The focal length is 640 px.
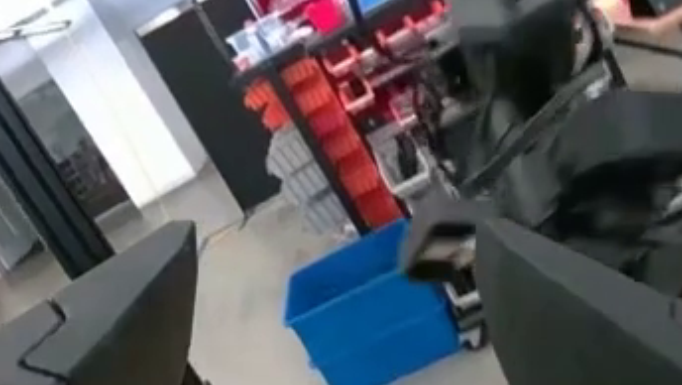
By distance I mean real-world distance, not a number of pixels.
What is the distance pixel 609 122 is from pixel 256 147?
15.416 ft

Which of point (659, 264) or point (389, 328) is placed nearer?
point (659, 264)

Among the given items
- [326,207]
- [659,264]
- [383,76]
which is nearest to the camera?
[659,264]

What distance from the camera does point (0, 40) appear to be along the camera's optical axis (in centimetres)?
481.0

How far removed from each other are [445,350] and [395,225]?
0.526 meters

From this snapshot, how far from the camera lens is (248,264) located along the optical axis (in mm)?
4355

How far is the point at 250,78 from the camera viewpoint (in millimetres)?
2700

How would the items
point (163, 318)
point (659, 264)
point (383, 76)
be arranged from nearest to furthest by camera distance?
1. point (163, 318)
2. point (659, 264)
3. point (383, 76)

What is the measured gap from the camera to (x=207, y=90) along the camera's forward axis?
4817mm

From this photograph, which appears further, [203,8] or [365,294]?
[203,8]

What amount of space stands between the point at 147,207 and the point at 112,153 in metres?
0.533

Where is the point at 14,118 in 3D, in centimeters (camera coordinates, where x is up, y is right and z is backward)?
(6.1, -27.4, -50.7)

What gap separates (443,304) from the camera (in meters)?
2.343

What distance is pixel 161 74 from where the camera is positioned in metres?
4.815

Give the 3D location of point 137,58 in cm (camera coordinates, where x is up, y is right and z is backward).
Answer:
(107.3, -163.6, -493.6)

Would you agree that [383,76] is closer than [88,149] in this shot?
Yes

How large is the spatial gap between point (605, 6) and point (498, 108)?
2132mm

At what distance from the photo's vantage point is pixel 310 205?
9.397 feet

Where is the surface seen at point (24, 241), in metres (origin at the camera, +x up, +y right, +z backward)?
(-0.377, -2.418, -4.700)

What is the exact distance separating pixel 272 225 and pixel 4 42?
2612 mm

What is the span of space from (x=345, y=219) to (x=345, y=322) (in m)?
0.596

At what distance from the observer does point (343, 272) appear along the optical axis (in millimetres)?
2673

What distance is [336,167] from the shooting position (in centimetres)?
275.2
